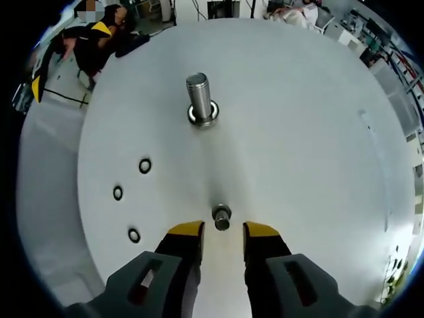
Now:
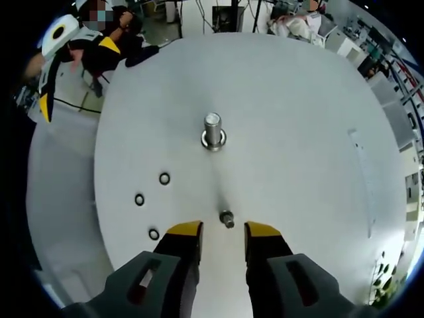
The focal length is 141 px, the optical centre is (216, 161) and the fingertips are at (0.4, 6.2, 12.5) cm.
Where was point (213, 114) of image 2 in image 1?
[198, 74]
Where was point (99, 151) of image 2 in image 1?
[84, 143]
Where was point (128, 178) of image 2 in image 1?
[108, 169]
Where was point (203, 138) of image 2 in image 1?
[191, 113]
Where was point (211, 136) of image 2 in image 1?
[199, 108]
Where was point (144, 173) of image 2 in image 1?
[124, 162]
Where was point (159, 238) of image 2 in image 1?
[141, 240]
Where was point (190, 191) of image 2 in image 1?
[175, 179]
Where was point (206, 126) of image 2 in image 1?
[190, 92]
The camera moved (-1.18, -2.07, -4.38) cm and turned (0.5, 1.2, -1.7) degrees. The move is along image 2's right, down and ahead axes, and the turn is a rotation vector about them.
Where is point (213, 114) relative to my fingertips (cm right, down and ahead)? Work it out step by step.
Match in image 1: (198, 74)
Lens distortion: too large to triangulate
Depth ≈ 14.7 cm
Right of the camera ≈ -0.3 cm
Down from the camera ≈ -5.1 cm
Offset = (right, down, depth) - fingertips = (-0.3, -5.1, 14.7) - (0.4, 6.2, 12.5) = (-0.7, -11.3, 2.2) cm
If I closed now, would that point be between the fingertips? no
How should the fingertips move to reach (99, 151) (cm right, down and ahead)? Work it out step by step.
Match in image 1: (84, 143)
Lens distortion: too large to triangulate
Depth ≈ 20.8 cm
Right of the camera ≈ -23.3 cm
Down from the camera ≈ -2.1 cm
Offset = (right, down, depth) - fingertips = (-23.3, -2.1, 20.8) - (0.4, 6.2, 12.5) = (-23.7, -8.3, 8.3) cm
If I closed now, would that point be between the fingertips? no
